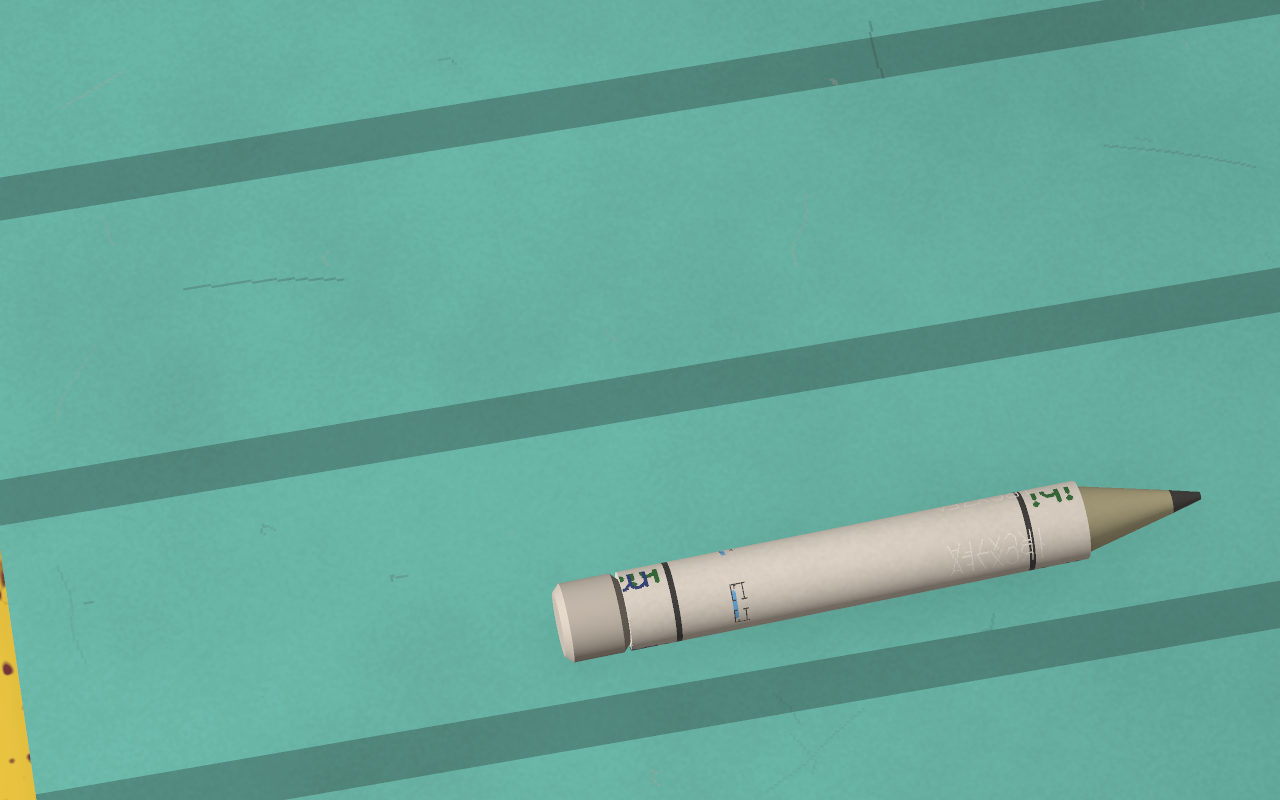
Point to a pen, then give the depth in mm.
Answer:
(849, 566), 656 mm

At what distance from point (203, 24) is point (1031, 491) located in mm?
140

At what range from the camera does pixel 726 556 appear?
0.657m

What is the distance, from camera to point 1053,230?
689mm

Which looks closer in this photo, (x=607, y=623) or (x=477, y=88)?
(x=607, y=623)

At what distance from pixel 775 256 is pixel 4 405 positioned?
11.0 centimetres

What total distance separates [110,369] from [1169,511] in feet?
0.488

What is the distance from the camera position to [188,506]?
670 millimetres

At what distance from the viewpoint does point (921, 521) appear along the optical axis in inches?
25.95

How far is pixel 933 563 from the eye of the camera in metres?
0.657

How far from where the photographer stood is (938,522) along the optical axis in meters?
0.659

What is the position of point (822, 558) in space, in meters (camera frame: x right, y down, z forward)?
(0.025, 0.021, 0.656)

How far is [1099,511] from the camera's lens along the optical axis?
2.168 ft

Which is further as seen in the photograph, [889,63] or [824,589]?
[889,63]

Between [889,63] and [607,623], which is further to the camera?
[889,63]

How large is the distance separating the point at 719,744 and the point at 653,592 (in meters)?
0.023

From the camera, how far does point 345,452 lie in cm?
67.4

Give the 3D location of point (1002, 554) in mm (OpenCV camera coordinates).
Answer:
(49, 21, 659)
